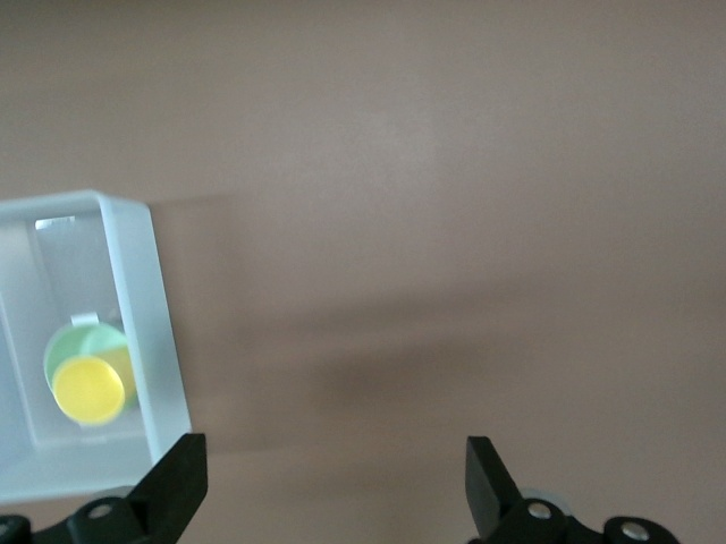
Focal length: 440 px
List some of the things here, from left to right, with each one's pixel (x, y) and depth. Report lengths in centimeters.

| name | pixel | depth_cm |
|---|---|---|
| white plastic bin | [65, 258] | 55.6 |
| green cup | [89, 371] | 48.6 |
| yellow cup | [94, 389] | 48.9 |

